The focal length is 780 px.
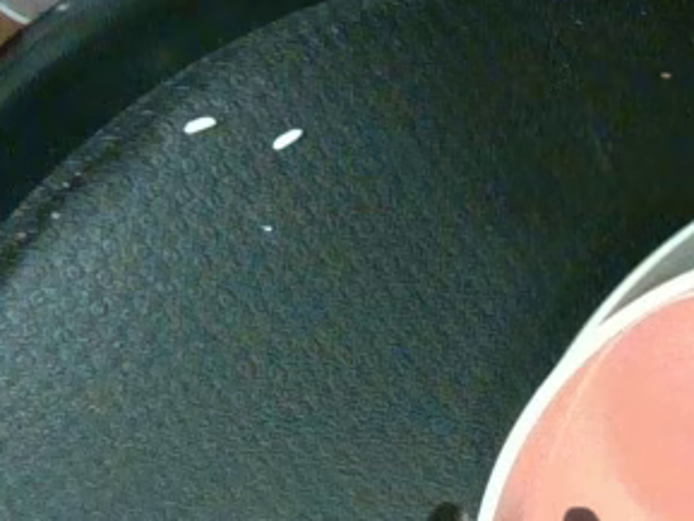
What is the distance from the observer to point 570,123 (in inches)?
6.50

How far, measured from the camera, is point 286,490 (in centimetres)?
16.8

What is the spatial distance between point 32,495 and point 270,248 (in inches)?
2.76

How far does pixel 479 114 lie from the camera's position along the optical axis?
0.551 ft

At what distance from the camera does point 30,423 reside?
0.176 meters

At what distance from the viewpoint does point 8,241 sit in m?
0.178

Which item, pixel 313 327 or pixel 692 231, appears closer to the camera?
pixel 692 231

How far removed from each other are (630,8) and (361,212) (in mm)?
75

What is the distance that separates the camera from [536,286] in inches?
6.45

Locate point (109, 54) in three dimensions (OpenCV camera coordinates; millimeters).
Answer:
(-45, -41, 165)

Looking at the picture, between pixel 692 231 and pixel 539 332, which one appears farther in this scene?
pixel 539 332

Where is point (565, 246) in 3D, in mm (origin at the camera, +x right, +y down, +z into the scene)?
(47, -3, 163)

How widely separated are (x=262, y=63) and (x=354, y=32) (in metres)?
0.021

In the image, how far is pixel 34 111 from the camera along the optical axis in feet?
0.543

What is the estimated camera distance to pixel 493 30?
0.553 feet

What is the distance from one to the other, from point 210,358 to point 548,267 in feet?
0.243

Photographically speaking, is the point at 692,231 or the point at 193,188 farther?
the point at 193,188

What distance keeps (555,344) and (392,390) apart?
36 millimetres

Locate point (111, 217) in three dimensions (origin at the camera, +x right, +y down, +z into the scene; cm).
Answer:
(-4.8, -0.9, 17.7)

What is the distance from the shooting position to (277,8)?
6.72 inches

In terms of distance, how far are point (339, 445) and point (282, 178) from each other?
2.28 inches
